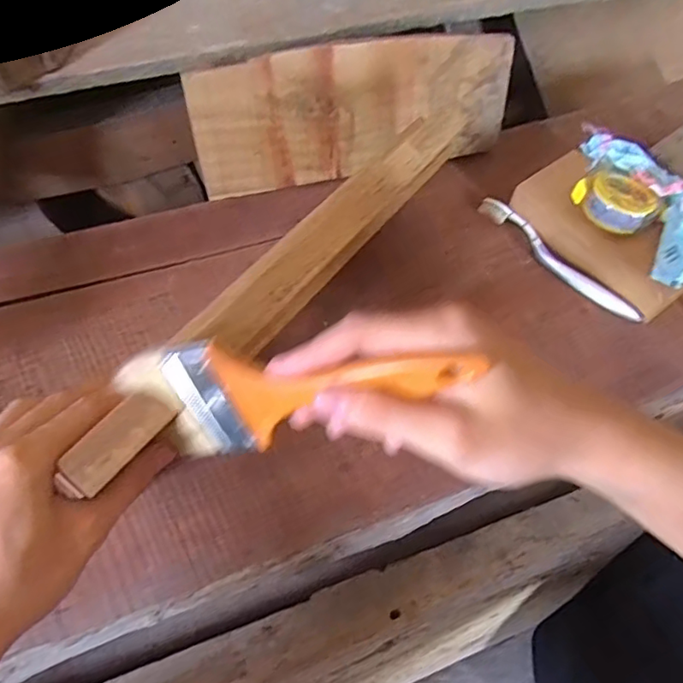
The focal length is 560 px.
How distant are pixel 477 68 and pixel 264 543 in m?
0.459

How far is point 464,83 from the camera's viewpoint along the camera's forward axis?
536 millimetres

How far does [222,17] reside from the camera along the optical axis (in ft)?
1.636

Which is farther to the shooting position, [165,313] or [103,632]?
[165,313]

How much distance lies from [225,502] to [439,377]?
216 mm

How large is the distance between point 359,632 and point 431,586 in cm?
6.4

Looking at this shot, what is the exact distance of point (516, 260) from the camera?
52.7 cm

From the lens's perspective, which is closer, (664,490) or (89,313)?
(664,490)

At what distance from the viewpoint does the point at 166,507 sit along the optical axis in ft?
1.267

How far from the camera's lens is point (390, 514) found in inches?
15.76

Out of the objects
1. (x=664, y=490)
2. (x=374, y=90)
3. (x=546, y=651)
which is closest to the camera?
(x=664, y=490)

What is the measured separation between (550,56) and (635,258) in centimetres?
37.5

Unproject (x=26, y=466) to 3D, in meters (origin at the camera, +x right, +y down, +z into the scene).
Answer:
(-0.147, 0.058, 0.263)

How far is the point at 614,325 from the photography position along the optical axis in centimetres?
49.2

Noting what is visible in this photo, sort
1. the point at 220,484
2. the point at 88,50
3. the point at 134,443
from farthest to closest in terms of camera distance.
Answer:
the point at 88,50 > the point at 220,484 > the point at 134,443

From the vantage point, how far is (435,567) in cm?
43.6

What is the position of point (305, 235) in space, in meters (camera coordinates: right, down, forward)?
(-0.023, -0.069, 0.365)

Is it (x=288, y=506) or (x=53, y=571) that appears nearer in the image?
(x=53, y=571)

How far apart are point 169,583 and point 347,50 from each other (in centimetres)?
43.8

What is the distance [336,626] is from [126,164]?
50.3cm

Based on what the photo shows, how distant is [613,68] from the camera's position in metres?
0.725

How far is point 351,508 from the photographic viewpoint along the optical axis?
15.63 inches

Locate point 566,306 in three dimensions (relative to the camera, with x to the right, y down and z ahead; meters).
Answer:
(0.203, -0.031, 0.509)
